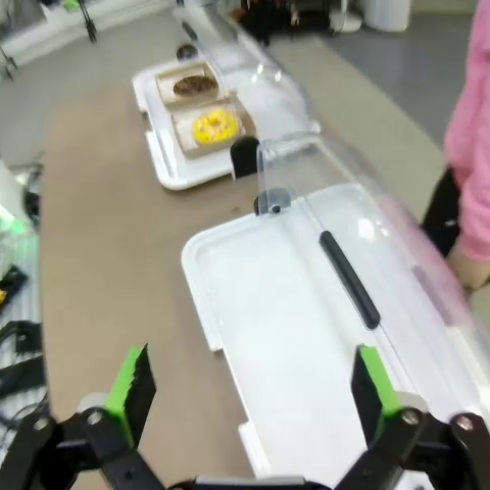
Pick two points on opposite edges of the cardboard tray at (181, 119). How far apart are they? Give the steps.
Physical size ≈ 14.7 cm
Edges: (177, 138), (248, 114)
Size in pixels = √((248 − 177)² + (138 − 114)²) = 75 px
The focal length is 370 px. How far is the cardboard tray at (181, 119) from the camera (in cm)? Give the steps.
Depth = focal length × physical size ÷ size in pixels = 370 × 14.7 ÷ 75 = 72.5 cm
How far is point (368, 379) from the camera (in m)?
0.12
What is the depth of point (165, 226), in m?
0.60
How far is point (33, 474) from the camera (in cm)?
7.0
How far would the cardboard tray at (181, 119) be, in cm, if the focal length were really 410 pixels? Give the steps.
Depth = focal length × physical size ÷ size in pixels = 410 × 14.7 ÷ 75 = 80.4 cm
